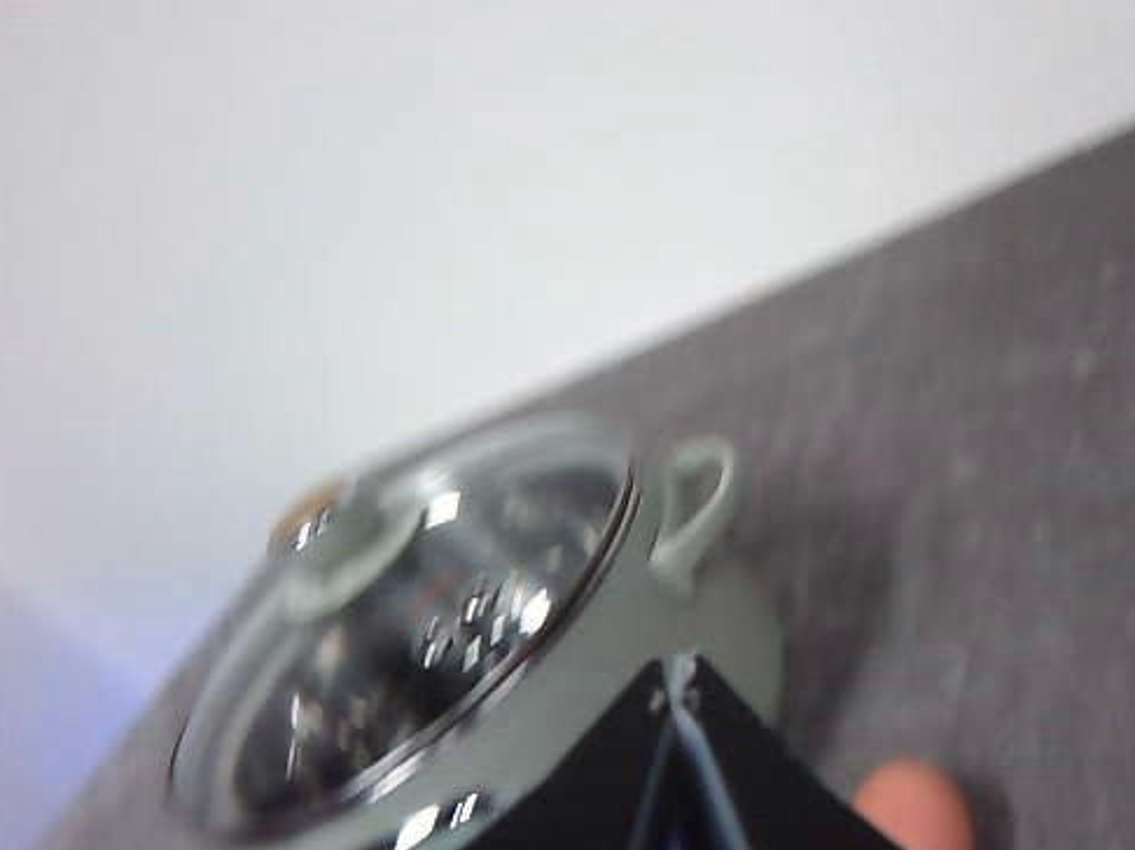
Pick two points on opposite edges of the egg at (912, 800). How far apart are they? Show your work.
True size: about 4.1 cm
Opposite edges: (873, 770), (974, 849)
Apparent size = sqrt((974 - 873)^2 + (849 - 770)^2) = 128 px
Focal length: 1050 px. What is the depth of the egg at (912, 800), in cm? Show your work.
Depth = focal length * true size / apparent size = 1050 * 4.1 / 128 = 33.6 cm
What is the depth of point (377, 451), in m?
1.08
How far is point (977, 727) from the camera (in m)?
0.40
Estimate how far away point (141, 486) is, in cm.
119.3
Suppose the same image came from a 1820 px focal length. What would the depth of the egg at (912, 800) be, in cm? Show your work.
Depth = focal length * true size / apparent size = 1820 * 4.1 / 128 = 58.3 cm
